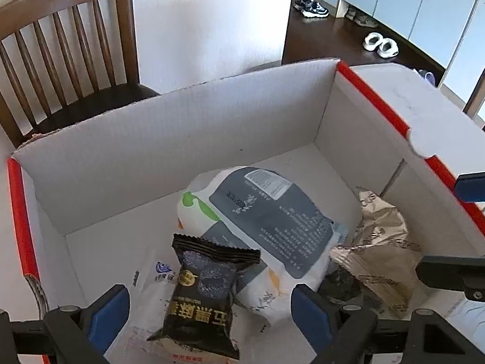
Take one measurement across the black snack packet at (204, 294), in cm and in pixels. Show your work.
Actual size ≈ 6.6 cm
Edge pixels: (193, 349), (216, 244)
Size in pixels = sqrt((216 - 193)^2 + (349 - 244)^2) = 107 px
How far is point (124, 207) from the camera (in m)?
0.29
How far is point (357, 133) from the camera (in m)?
0.28
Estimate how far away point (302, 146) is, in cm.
34.7
